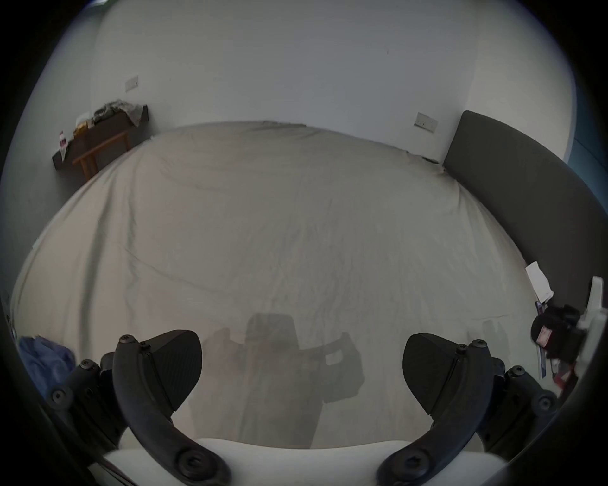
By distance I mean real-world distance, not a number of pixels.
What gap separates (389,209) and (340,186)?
0.13 meters

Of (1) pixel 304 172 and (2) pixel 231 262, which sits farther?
(1) pixel 304 172

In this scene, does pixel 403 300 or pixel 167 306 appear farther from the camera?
pixel 403 300

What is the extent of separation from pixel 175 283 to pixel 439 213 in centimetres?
62.5

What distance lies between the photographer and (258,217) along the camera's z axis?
0.30 meters

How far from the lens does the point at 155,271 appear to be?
0.20 m

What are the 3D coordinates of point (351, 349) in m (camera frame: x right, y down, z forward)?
(0.052, 0.114, 0.170)

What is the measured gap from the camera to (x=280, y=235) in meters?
0.28

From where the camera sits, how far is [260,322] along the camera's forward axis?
180 mm

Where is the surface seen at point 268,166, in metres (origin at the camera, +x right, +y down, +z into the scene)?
(-0.099, -0.213, 0.458)

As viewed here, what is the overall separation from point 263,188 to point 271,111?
87.5 cm

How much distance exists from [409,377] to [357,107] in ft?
3.99

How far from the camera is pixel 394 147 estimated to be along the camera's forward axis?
3.236 feet

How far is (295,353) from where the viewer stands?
0.532 ft

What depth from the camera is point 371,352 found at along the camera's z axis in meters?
0.17

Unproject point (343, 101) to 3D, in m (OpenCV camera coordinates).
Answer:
(0.231, -0.843, 0.832)

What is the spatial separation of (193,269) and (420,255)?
14.60 inches

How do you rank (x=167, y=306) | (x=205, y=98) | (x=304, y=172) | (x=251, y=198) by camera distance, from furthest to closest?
(x=205, y=98), (x=304, y=172), (x=251, y=198), (x=167, y=306)

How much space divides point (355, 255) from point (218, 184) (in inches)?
12.92

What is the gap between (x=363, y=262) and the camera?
0.26 meters

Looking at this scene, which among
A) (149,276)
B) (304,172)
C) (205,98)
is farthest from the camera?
(205,98)

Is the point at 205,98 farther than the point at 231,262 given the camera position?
Yes

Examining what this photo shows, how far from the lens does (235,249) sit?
9.69 inches
